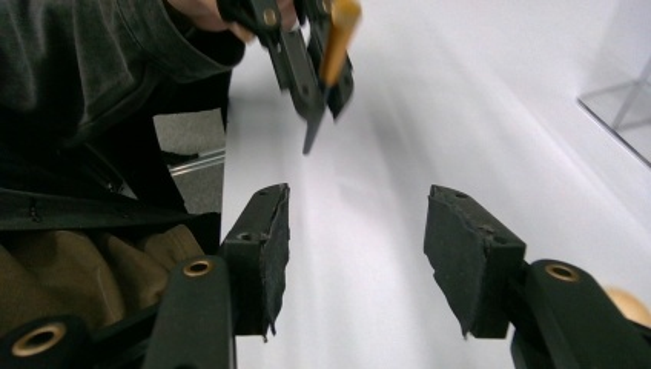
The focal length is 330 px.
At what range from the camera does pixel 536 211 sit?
217 mm

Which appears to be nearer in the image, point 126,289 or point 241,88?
point 126,289

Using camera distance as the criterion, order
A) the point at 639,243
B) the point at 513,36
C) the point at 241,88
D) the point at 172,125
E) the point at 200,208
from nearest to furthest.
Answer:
the point at 639,243 < the point at 513,36 < the point at 241,88 < the point at 200,208 < the point at 172,125

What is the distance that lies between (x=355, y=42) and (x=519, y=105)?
0.671 ft

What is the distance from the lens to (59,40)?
0.289 m

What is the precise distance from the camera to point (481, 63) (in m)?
0.324

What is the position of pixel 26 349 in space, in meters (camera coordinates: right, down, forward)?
(-0.046, 0.025, 0.051)

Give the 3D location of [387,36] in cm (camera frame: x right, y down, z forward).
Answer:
(7.4, -17.5, 39.3)

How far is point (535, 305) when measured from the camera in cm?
6.1

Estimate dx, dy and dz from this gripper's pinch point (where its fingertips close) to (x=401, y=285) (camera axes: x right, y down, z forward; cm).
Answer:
(3.9, 5.6, 9.6)

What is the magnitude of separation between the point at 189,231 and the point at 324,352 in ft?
0.860

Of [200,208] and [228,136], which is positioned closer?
[228,136]

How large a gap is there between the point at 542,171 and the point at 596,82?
0.259ft

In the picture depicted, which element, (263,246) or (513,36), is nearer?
(263,246)

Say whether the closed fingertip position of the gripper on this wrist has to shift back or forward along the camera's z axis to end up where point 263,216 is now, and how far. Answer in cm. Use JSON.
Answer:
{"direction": "back", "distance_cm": 3.0}

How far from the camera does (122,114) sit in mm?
307

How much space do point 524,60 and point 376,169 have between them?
0.184 m

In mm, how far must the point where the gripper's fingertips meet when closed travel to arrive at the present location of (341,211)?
142

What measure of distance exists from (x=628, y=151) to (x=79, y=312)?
0.427 m

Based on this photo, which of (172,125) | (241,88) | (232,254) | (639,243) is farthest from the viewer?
(172,125)

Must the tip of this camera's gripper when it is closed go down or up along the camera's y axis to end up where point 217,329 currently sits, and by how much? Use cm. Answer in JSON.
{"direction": "down", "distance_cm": 1.6}

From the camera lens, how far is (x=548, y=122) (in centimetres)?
26.1

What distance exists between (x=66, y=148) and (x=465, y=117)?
0.403 m

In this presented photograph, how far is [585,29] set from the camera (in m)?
0.320

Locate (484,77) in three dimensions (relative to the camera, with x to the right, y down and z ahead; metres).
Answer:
(0.149, -0.100, 0.310)

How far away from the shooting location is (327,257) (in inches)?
9.14

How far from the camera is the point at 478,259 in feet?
0.238
